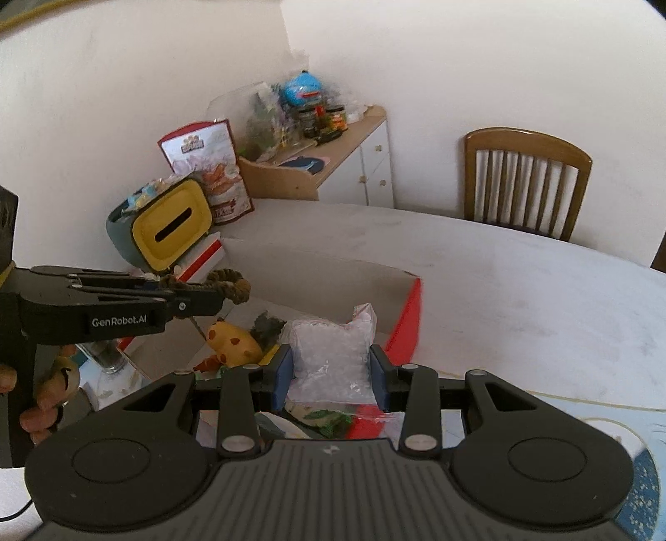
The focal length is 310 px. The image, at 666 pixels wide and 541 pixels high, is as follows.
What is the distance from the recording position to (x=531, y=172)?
0.846 metres

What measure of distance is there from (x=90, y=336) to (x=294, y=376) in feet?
0.329

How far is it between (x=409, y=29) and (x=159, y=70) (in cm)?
78.6

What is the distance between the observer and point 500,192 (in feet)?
3.075

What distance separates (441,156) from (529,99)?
415 mm

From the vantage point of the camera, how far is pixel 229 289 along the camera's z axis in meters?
0.227

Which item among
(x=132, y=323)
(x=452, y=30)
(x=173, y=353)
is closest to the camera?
(x=132, y=323)

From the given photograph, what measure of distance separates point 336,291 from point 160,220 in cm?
36.8

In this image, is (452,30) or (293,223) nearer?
(293,223)

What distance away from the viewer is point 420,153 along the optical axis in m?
1.093

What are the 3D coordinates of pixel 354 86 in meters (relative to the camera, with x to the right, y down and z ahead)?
(0.093, -0.716, 1.008)

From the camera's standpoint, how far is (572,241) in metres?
0.992

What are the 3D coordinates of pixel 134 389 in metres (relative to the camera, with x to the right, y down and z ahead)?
(-0.288, 0.165, 0.373)

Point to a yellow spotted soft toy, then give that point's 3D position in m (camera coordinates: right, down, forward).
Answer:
(231,339), at (-0.114, 0.072, 0.344)

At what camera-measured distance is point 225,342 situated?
1.126 ft

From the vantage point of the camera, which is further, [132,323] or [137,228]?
[137,228]

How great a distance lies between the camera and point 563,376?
0.282 m

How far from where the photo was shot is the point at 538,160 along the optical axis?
81.3cm
